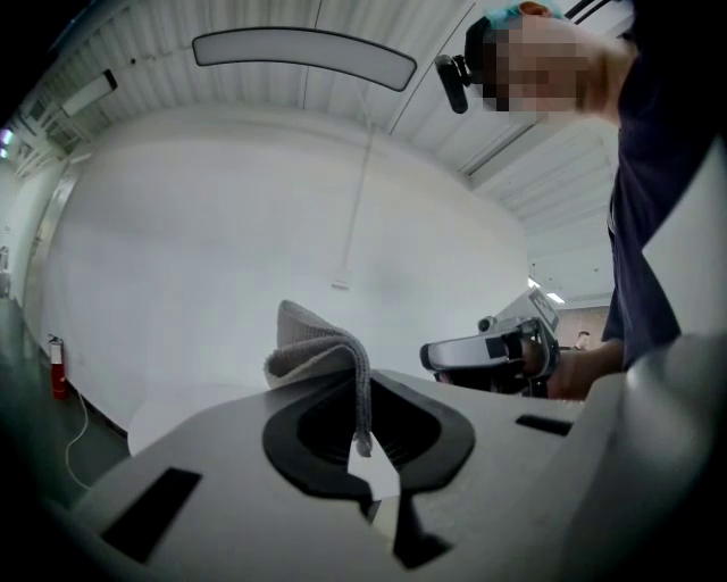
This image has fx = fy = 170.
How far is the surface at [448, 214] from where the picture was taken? around 1113mm
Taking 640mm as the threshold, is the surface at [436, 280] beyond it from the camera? yes
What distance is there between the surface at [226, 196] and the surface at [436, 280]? around 1274mm
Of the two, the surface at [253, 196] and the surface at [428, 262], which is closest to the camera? the surface at [253, 196]
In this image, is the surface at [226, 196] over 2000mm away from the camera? no
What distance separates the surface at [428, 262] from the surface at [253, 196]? around 1045mm
